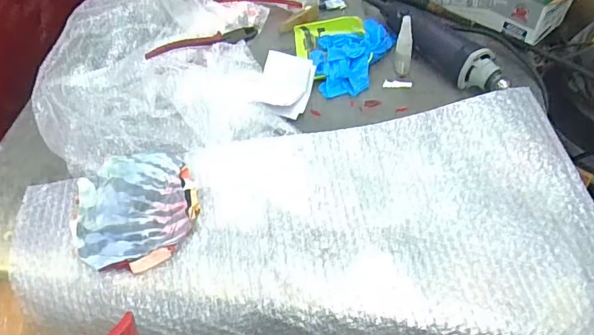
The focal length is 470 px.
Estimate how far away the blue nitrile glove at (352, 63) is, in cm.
73.9
